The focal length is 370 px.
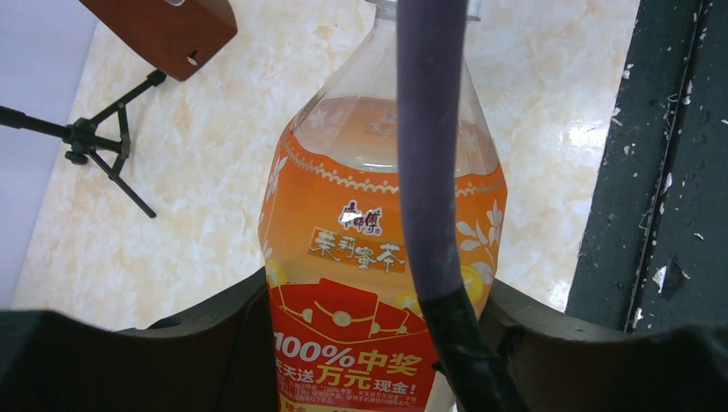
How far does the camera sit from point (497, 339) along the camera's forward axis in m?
0.080

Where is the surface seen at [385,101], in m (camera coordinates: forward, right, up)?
(0.087, 0.004, 0.024)

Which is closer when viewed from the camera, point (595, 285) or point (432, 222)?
point (432, 222)

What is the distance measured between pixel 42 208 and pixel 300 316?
2.183ft

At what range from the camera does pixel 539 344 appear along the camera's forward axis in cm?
6.2

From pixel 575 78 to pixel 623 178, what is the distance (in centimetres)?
8.5

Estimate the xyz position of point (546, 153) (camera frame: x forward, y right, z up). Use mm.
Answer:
(284, 136, 41)

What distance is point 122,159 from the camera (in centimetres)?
46.3

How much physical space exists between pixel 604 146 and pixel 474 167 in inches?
9.33

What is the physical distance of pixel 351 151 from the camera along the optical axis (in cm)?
8.5

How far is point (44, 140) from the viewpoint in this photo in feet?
1.788

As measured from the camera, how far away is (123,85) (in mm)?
517

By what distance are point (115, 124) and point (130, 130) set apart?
3.5cm

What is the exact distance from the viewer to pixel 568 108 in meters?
0.282

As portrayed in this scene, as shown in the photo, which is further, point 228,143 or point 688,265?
point 228,143

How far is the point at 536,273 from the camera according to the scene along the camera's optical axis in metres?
0.274

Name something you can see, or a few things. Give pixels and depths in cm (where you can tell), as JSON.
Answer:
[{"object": "purple cable", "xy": [429, 171]}, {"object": "bottle", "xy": [377, 249], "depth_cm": 8.3}]

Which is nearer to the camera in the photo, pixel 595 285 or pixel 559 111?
pixel 595 285
